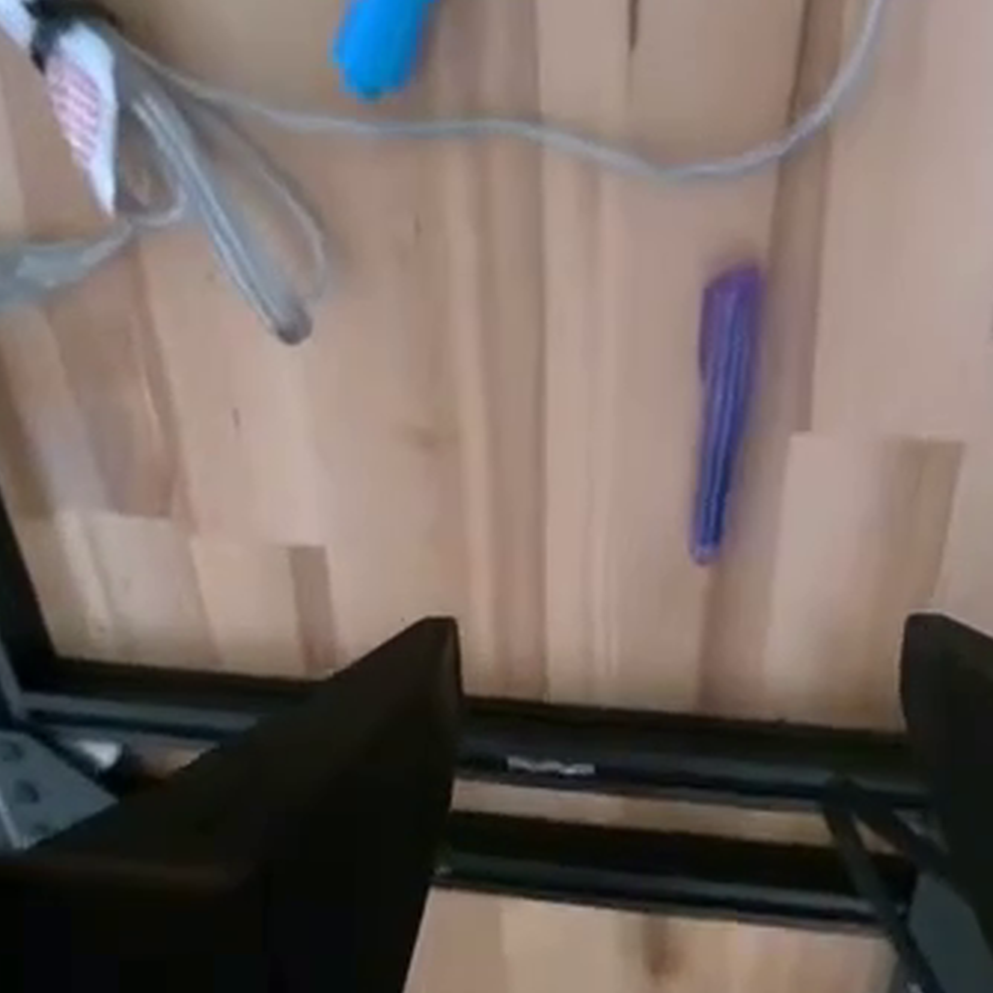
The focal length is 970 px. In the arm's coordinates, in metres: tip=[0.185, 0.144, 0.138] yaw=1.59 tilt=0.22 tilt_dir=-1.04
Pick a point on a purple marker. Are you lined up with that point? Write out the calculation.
Purple marker: pixel (726, 405)
Going straight down, the gripper lands at: (759, 314)
Offset right in the picture: about -0.007 m
Offset up in the picture: about -0.024 m
Picture right, in the arm's axes = (cos(yaw), sin(yaw)) = (cos(1.59), sin(1.59)) = (-0.019, 1.000)
Picture up, in the arm's axes = (-sin(yaw), cos(yaw)) = (-1.000, -0.019)
Move = offset right * picture right + offset up * picture up = -0.007 * (-0.019, 1.000) + (-0.024) * (-1.000, -0.019) = (0.024, -0.007) m
Target = tip + move = (0.185, 0.144) + (0.024, -0.007) = (0.209, 0.137) m
Distance to move = sqrt(0.024^2 + (-0.007)^2) = 0.025 m
Lined up (within 0.02 m)? 0.025 >= 0.02, so no
